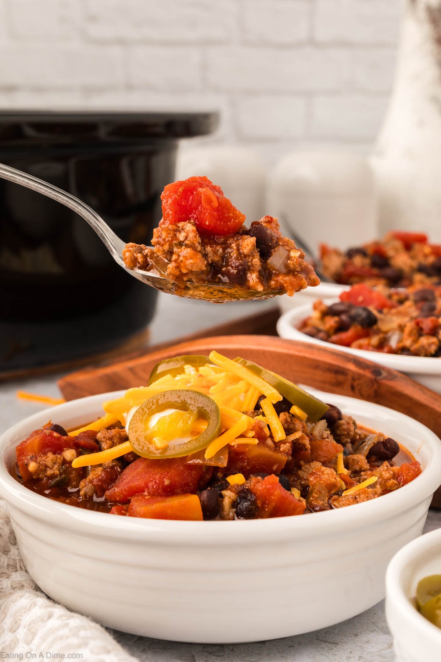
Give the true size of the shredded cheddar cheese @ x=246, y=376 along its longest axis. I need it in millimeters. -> 27 millimeters
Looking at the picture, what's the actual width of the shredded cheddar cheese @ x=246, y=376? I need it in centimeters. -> 0.3 centimeters
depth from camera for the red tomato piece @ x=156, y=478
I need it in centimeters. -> 31.7 centimeters
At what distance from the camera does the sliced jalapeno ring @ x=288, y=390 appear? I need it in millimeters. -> 350 millimeters
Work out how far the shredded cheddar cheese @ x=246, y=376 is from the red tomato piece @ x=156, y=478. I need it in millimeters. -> 50 millimeters
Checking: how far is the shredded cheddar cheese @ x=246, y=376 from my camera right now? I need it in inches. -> 13.8 inches
